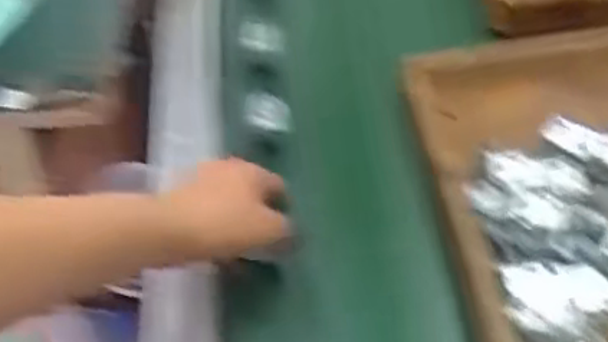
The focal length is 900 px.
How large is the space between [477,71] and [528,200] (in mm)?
181

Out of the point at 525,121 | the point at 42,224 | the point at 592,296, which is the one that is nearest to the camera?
the point at 42,224

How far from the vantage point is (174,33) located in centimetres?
100.0

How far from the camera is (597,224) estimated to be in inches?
24.91

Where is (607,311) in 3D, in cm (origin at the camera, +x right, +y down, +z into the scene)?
(19.5, 9.0, 58.5)

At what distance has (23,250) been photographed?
17.80 inches

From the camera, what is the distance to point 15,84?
811 mm

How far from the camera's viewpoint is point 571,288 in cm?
60.8

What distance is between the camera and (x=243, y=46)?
831 millimetres

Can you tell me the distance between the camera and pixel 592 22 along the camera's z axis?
78.6 cm

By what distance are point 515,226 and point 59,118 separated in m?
0.388

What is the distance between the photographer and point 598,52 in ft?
2.572

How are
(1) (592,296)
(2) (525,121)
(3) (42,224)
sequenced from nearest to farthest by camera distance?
(3) (42,224), (1) (592,296), (2) (525,121)

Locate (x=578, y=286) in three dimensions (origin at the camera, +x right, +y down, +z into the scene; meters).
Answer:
(0.183, 0.077, 0.608)

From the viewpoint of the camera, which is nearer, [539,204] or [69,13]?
[539,204]

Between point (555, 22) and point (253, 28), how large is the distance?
0.885ft

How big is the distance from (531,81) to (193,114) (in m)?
0.411

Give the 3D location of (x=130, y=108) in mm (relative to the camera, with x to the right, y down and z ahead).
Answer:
(-204, -74, 1059)

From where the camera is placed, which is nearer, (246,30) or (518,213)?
(518,213)

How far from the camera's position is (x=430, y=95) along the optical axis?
2.650ft

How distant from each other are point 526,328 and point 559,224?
3.41 inches

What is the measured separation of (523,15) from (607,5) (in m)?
0.072
